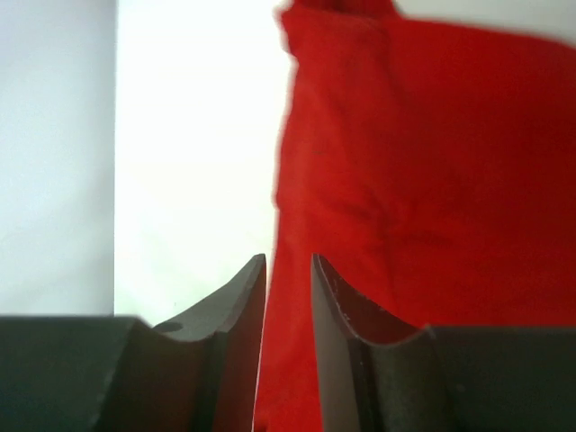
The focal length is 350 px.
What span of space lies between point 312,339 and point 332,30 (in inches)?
8.45

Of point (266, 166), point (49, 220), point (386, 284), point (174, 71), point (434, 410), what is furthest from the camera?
point (49, 220)

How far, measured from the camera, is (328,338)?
0.09m

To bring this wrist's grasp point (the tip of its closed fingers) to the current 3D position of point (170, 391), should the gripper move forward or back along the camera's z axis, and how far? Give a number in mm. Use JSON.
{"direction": "back", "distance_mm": 105}

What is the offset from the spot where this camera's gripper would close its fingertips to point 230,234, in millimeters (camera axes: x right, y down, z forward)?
(-59, -3, 218)

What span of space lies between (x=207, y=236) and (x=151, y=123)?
210 mm

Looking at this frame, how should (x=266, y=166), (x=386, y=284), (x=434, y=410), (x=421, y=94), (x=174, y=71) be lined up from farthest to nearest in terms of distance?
(x=174, y=71) > (x=266, y=166) > (x=386, y=284) > (x=421, y=94) > (x=434, y=410)

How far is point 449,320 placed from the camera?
0.19 meters

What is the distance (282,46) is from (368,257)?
18.6 cm

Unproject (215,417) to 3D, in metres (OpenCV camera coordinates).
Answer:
(-0.014, 0.037, 0.065)

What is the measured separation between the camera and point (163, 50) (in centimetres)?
45.2

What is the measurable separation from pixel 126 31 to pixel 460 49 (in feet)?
1.84

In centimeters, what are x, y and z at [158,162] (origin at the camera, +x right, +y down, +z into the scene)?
(-18.4, -8.2, 49.4)

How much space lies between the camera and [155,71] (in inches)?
18.81

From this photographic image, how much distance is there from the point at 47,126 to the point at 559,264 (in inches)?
28.78

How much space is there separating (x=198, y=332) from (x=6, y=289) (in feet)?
2.65

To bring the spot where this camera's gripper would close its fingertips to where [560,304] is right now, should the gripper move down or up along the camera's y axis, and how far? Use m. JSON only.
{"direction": "down", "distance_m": 0.020}

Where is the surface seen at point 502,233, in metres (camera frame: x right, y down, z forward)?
(0.101, 0.006, 0.164)

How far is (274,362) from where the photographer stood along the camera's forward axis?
0.32m

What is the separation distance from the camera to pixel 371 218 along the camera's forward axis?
0.664 ft

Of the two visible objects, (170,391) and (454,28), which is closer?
(170,391)

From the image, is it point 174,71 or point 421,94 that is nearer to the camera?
point 421,94

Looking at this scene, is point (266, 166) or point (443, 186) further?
point (266, 166)

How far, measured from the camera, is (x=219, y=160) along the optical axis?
1.215 feet

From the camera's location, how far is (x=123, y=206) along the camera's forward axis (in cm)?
64.0

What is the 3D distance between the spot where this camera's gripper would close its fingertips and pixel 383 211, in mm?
75

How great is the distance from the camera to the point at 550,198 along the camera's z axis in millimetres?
150
